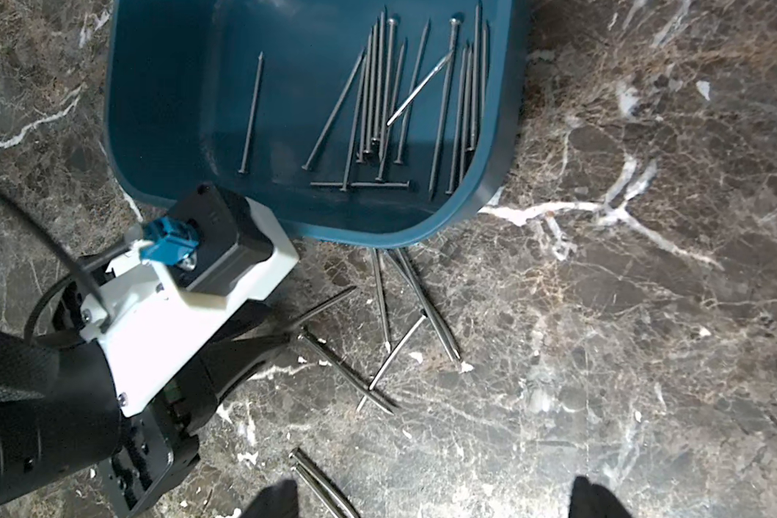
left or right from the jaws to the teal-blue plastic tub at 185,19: Left.
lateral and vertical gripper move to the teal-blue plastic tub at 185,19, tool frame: 16.0 cm left, 5.4 cm up.
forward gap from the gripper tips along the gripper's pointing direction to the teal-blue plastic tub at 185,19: 27.8 cm.
